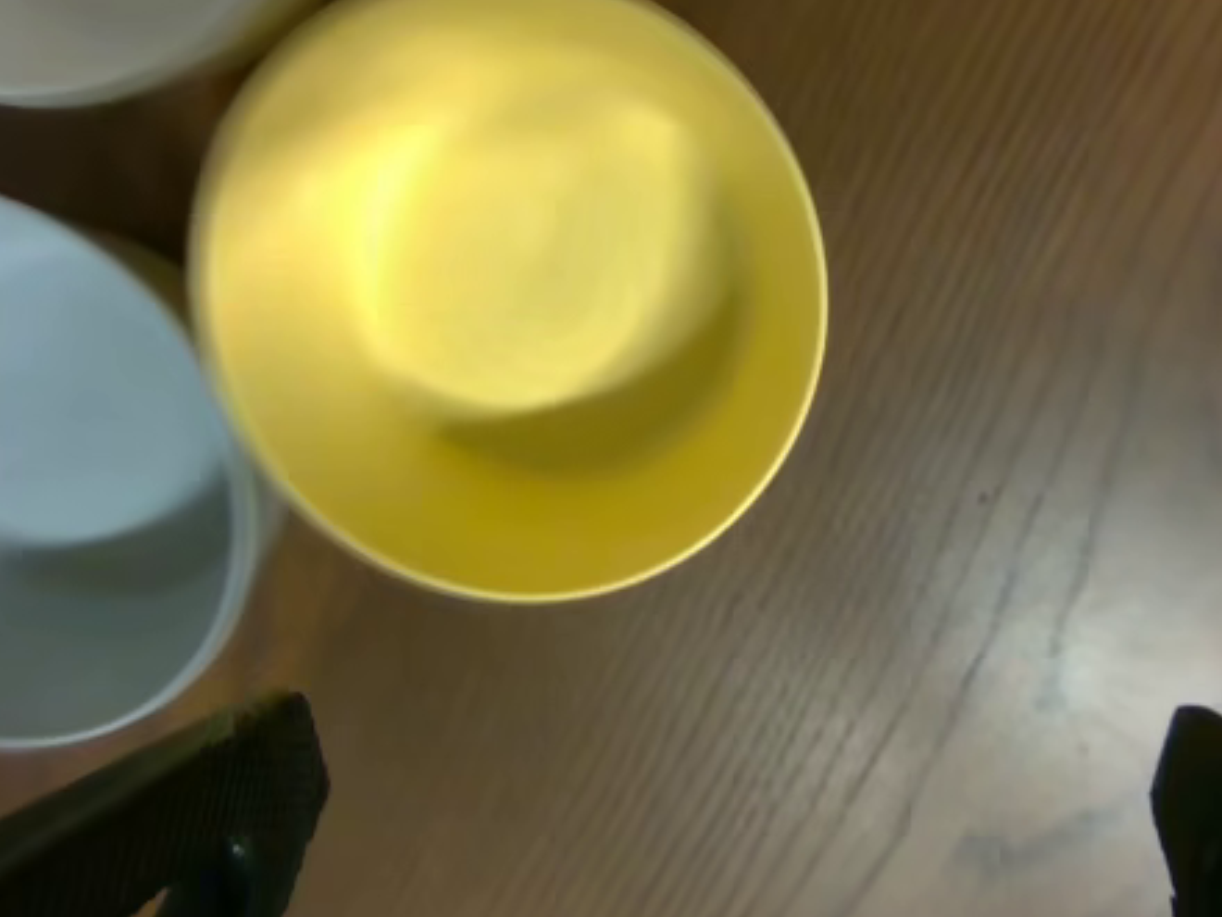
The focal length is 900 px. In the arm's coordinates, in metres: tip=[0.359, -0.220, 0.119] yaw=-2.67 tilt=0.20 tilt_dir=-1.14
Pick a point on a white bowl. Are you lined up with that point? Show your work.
White bowl: pixel (56, 504)
Spot straight below the gripper: (723, 520)
Gap right in the picture ≈ -0.168 m
Gap up in the picture ≈ -0.011 m
Picture right, in the arm's axes = (cos(yaw), sin(yaw)) = (cos(-2.67), sin(-2.67)) = (-0.891, -0.454)
Picture up, in the arm's axes = (-sin(yaw), cos(yaw)) = (0.454, -0.891)
Move = gap right * picture right + gap up * picture up = -0.168 * (-0.891, -0.454) + (-0.011) * (0.454, -0.891) = (0.145, 0.086) m
Target = tip + move = (0.359, -0.220) + (0.145, 0.086) = (0.504, -0.134) m
Length of the move = sqrt(0.145^2 + 0.086^2) = 0.169 m
Lined up (within 0.02 m)? 0.169 >= 0.02, so no
